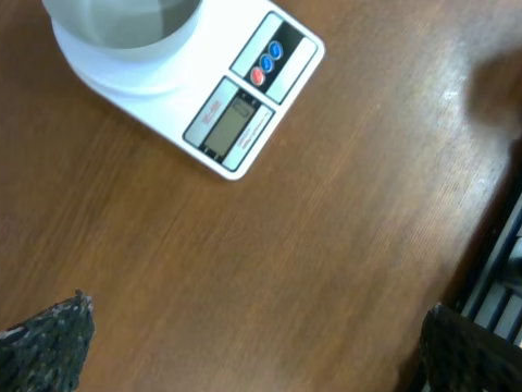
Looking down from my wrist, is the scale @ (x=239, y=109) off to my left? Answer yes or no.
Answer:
yes
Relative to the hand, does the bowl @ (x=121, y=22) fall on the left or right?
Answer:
left
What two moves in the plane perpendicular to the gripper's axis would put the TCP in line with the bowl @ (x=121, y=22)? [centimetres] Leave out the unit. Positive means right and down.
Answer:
[-11.7, -7.4]
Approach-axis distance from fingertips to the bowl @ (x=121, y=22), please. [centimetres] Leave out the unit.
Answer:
25.2
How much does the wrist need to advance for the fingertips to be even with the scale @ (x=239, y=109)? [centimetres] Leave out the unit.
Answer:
24.3
